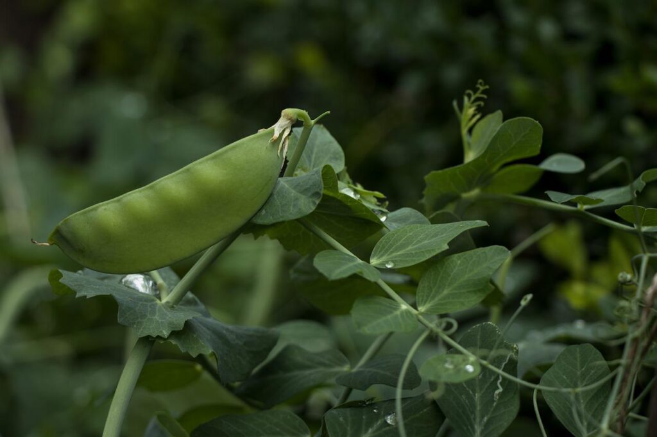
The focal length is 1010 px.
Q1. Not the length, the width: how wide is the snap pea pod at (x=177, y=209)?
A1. 23 mm

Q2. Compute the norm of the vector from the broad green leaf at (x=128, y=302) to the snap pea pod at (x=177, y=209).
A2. 30 mm

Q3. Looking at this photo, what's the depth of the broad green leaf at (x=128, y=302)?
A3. 286 mm

